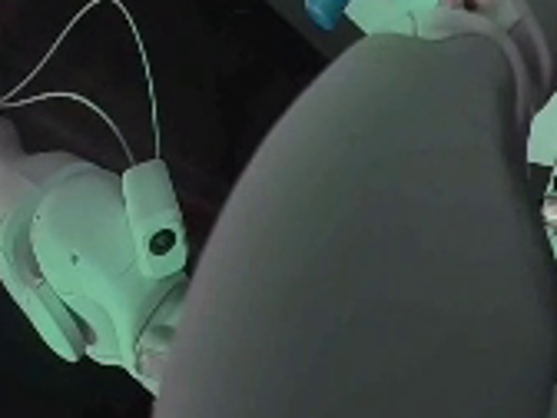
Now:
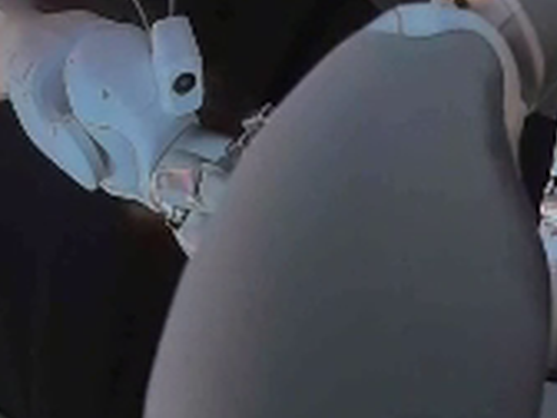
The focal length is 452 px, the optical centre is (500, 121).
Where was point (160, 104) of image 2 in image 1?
[138, 267]
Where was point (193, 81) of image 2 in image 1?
[173, 238]
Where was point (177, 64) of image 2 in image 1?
[153, 219]
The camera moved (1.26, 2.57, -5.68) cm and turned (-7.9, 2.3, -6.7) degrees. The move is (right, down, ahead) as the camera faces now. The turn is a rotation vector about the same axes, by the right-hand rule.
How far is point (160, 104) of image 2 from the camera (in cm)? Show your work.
Same point in image 1: (138, 267)
Lens distortion: too large to triangulate
Depth: about 28.2 cm
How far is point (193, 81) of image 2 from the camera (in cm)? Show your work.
Same point in image 1: (173, 238)
Lens distortion: too large to triangulate
Depth: about 29.4 cm
